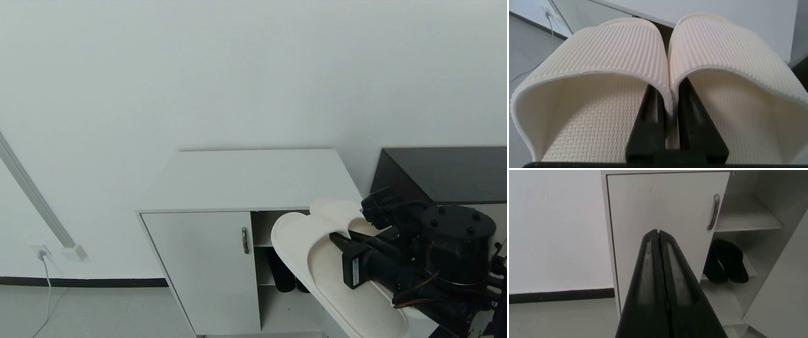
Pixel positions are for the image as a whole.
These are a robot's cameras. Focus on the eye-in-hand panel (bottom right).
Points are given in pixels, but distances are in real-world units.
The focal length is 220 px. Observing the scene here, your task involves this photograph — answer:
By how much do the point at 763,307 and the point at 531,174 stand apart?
0.813m

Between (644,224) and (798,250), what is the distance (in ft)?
1.321

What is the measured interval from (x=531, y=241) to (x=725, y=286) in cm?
76.8

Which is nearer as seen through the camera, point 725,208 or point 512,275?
point 725,208

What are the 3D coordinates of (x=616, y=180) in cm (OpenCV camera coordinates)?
(-7.3, -12.6, 36.3)

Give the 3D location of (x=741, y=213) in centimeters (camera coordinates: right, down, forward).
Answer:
(23.1, -11.6, 63.0)

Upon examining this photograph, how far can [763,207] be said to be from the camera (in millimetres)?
675

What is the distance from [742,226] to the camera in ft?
1.898

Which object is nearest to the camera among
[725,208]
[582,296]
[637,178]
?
[637,178]

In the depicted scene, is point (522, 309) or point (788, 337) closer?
point (788, 337)

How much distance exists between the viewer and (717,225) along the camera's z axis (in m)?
0.566

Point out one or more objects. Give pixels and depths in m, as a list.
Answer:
- black slippers (726, 260): 0.758 m

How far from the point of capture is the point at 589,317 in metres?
0.919

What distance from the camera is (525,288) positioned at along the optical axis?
0.887 meters

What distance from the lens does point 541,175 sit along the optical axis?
593 millimetres

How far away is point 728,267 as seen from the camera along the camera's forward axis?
2.411ft

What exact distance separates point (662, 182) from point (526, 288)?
0.806 m

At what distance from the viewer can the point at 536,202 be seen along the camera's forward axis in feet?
2.108
